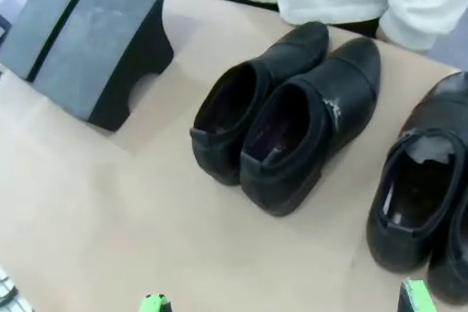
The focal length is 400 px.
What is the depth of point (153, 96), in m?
0.582
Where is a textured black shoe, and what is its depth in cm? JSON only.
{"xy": [323, 106], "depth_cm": 40.5}
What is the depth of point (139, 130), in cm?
56.3
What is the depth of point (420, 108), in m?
0.434
